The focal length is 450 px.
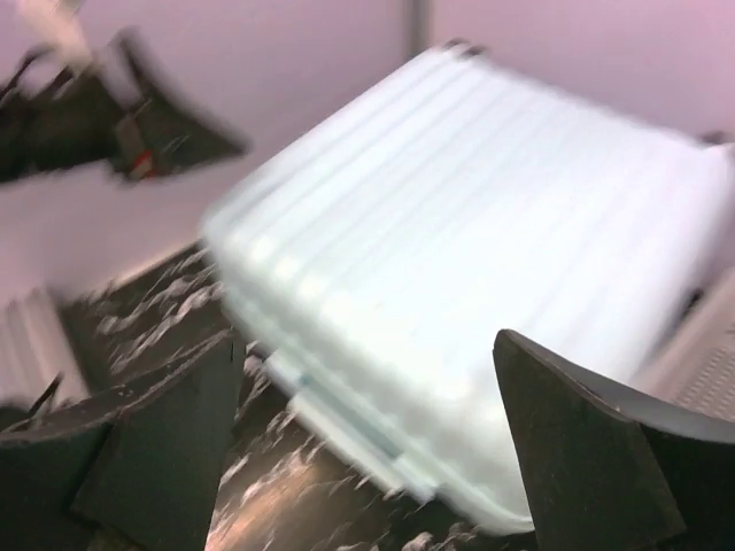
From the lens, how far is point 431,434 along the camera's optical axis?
34.7cm

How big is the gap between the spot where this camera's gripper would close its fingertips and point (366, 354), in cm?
19.6

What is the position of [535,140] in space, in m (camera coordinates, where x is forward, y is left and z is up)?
(0.447, -0.164, 0.140)

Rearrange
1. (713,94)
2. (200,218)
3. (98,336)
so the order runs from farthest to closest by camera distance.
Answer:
(200,218), (98,336), (713,94)

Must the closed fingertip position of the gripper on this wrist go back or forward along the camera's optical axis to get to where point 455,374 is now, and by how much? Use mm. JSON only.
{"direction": "forward", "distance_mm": 166}

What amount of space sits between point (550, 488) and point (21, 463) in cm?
10.0

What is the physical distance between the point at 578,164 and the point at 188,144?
1.139ft

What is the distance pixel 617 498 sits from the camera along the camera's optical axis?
74 mm

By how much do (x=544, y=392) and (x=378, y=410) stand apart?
30.5cm

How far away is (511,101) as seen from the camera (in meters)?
0.485

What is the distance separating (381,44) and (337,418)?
2.014 ft

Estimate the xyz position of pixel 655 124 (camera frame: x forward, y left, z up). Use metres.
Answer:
(0.551, -0.351, 0.193)

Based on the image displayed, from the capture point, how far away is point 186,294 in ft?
2.154

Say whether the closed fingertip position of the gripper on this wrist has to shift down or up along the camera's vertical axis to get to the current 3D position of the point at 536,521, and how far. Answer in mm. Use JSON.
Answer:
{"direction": "down", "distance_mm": 41}

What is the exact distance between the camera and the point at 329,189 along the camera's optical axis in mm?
420

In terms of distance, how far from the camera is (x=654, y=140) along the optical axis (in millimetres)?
439

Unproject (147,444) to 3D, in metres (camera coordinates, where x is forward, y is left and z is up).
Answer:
(0.086, 0.043, -0.032)

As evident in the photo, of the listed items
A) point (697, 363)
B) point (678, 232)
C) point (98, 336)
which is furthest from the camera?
point (98, 336)

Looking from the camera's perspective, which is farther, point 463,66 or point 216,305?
point 216,305

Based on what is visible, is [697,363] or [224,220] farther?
[697,363]

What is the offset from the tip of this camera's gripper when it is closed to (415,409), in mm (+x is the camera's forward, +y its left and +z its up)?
(186, -34, -77)

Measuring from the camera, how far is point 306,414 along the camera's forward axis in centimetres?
54.3

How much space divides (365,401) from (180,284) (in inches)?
15.63

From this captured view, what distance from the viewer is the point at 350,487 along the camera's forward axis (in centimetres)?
50.3

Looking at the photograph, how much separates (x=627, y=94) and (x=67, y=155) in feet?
1.997

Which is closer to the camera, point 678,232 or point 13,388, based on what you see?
point 678,232

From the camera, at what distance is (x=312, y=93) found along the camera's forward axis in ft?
2.436
